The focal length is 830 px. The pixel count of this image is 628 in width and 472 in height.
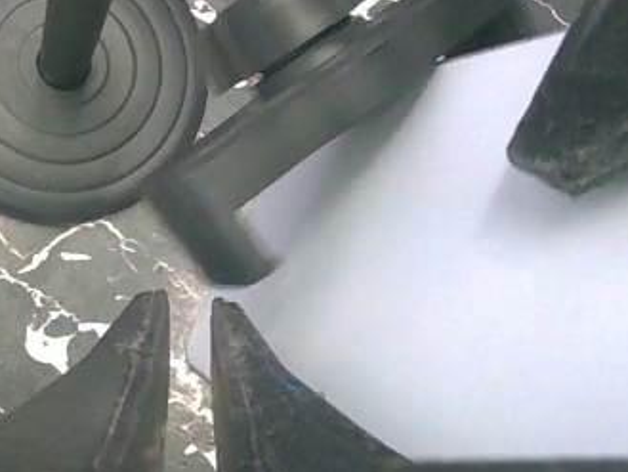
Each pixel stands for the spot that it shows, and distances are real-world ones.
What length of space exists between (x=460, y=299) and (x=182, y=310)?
226 millimetres

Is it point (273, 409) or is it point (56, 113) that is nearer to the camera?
point (273, 409)

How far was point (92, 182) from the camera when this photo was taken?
30.9 cm

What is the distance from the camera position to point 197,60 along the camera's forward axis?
0.33 meters

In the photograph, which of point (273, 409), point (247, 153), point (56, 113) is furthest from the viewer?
point (56, 113)

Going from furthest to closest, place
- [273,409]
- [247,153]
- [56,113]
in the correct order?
[56,113] > [247,153] > [273,409]

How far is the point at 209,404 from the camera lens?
0.32m

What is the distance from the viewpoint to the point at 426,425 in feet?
0.33

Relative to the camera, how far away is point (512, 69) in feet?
0.40

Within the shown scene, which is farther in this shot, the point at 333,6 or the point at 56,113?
the point at 56,113

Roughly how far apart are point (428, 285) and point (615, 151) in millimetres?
35

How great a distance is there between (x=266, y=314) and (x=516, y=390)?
64 millimetres

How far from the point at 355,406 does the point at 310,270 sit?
34 millimetres

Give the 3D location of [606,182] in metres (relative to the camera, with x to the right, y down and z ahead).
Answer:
(0.032, -0.006, 0.096)

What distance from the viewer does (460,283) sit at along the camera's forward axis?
0.11 metres

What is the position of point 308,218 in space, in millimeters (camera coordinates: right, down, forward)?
(-2, -3, 154)

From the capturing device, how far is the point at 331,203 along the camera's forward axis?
149mm

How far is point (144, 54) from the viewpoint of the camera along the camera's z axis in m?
0.32

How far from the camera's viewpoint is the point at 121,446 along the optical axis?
81 millimetres

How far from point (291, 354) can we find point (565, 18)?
30.5 cm

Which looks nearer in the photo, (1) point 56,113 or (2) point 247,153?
(2) point 247,153

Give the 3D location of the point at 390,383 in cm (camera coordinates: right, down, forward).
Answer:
(1.0, 1.9, 11.1)
